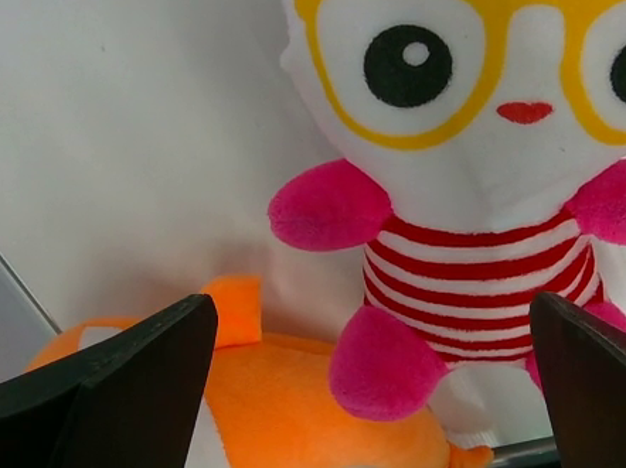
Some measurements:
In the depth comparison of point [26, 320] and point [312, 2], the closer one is point [312, 2].
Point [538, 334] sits 13.7 cm from the camera.
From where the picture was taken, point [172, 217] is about 28.1 cm away.
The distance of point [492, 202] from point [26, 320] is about 32.8 cm.
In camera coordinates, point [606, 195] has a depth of 15.8 cm.
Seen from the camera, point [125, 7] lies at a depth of 24.1 cm.
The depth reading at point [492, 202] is 15.4 cm.
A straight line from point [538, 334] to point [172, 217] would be 19.5 cm long.
